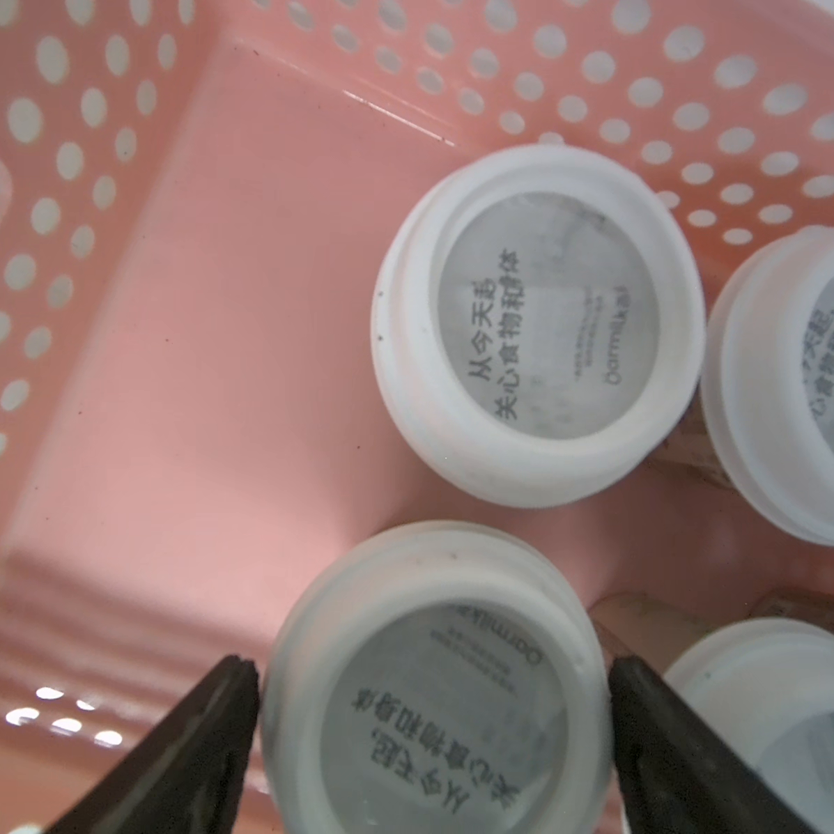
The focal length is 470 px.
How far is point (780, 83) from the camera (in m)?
0.12
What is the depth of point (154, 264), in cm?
15.7
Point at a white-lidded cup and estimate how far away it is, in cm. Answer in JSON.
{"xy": [537, 303], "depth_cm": 9.8}
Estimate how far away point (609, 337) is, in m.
0.10
